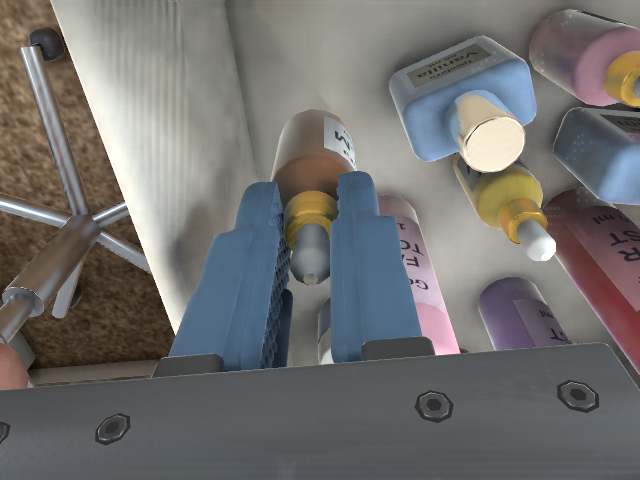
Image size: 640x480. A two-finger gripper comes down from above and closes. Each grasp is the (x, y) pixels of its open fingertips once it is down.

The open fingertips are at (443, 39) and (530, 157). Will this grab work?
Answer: Yes

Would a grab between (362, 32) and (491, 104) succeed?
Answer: No

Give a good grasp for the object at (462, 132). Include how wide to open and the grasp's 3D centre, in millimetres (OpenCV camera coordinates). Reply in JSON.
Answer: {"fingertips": [[390, 136], [552, 72]], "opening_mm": 67, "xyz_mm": [61, -55, 189]}

